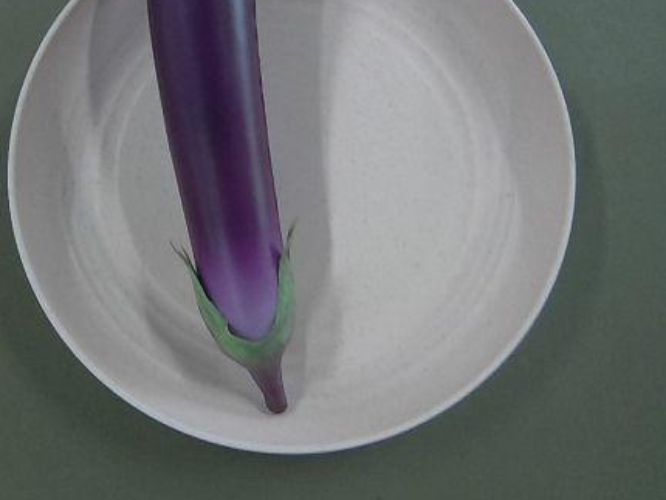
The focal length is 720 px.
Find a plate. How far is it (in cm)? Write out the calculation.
Position in the image: (422, 129)
Edge pixels: (24, 268), (561, 91)
Apparent size = √((561 − 24)² + (268 − 91)²) = 565 px
True size ≈ 22.8 cm
Distance = focal length × true size / apparent size = 720 × 22.8 / 565 = 29.1 cm
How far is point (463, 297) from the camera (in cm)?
30.3
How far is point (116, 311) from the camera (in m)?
0.301
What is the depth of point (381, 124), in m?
0.316
